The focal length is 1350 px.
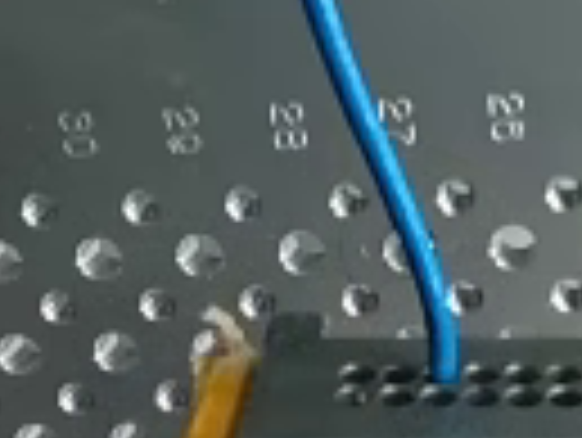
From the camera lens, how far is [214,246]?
26.4cm

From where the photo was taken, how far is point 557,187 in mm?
242

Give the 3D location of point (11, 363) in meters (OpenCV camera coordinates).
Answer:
(-0.055, 0.029, 0.281)

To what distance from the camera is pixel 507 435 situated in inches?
4.36

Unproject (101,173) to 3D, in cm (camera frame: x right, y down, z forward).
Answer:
(-3.5, -0.8, 26.0)

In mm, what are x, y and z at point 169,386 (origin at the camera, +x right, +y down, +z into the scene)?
(-24, 33, 276)

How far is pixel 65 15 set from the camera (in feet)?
0.822

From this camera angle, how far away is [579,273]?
0.245m

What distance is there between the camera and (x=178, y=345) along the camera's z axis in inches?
10.62

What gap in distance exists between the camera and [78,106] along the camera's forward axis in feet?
0.841

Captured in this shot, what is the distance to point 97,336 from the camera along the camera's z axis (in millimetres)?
273

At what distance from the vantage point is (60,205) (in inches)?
10.42
